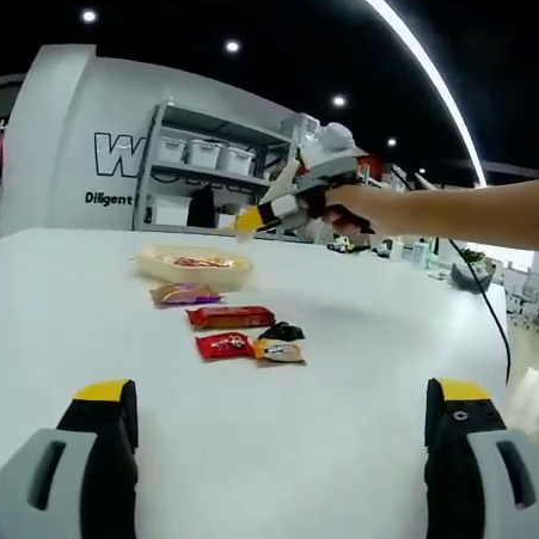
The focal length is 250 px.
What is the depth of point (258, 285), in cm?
43.2
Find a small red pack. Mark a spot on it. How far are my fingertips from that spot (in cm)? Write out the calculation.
Where the fingertips would meet: pixel (276, 369), depth ≈ 12.4 cm
Small red pack: pixel (210, 317), depth ≈ 23.2 cm
Ahead = object depth - fingertip depth = 23.2 - 12.4 = 10.8 cm
Right of the fingertips ≈ -6.5 cm
Down from the fingertips ≈ -0.8 cm
Distance = √(ahead² + right² + down²) = √(10.8² + (-6.5)² + (-0.8)²) = 12.6 cm
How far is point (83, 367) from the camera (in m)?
0.126
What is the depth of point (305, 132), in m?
2.703
